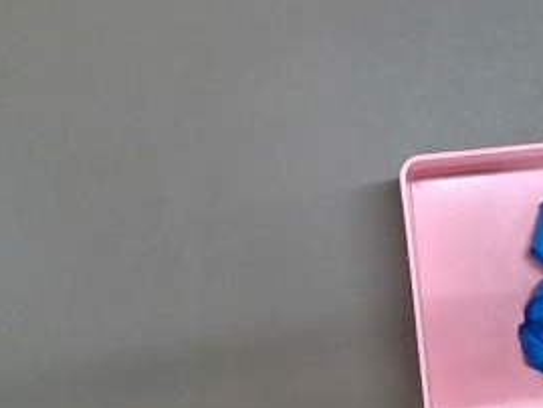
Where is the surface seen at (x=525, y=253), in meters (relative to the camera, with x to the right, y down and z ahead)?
(0.207, 0.040, 0.615)

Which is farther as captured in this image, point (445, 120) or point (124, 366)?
point (124, 366)

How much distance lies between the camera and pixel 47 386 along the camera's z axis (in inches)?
26.46

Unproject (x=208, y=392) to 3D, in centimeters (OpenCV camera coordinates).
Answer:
(-5.1, 15.8, 65.3)

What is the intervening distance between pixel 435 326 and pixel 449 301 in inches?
0.91

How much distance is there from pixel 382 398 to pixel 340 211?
0.523 feet

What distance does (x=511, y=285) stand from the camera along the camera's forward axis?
61.7 centimetres

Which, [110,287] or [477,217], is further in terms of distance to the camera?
[110,287]

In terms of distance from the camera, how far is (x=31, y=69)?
0.670 meters

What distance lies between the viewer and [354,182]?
0.633m

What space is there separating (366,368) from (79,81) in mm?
326

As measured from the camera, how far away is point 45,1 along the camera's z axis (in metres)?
0.667

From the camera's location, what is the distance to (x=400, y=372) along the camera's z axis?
2.065 feet

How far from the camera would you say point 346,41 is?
63.3cm

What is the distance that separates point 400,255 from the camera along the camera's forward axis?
0.629 m

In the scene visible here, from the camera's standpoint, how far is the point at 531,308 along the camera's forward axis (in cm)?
60.6

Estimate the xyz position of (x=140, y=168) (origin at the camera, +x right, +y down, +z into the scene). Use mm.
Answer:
(-103, -26, 658)

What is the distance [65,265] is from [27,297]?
4.3 cm

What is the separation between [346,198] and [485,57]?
0.157 meters

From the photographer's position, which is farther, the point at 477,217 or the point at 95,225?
the point at 95,225

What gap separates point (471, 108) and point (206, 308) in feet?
0.882
